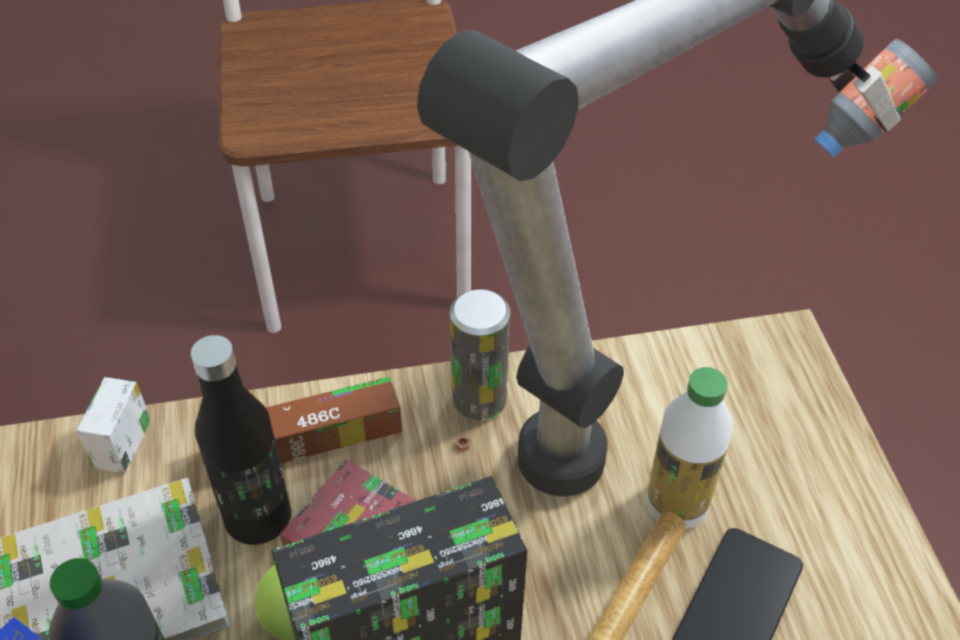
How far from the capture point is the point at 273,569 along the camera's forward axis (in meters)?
0.894

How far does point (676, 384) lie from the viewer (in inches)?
43.00

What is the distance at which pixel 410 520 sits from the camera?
2.460ft

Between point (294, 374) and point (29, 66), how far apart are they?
4.024 ft

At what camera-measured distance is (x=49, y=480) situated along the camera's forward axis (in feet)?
3.336

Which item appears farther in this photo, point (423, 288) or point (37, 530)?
point (423, 288)

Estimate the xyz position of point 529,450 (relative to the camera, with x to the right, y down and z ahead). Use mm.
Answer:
(44, 117, 999)

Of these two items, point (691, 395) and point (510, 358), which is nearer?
point (691, 395)

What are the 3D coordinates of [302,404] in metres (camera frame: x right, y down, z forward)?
(-0.163, 0.078, 1.024)

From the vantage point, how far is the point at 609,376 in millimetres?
910

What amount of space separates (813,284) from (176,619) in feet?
5.559

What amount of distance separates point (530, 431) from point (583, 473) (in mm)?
63

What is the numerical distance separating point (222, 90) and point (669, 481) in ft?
4.281

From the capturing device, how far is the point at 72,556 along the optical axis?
0.945m

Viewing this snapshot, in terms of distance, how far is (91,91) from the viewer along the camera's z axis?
8.833ft

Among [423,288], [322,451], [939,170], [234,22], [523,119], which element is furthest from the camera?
[939,170]

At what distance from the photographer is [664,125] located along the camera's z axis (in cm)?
261.8
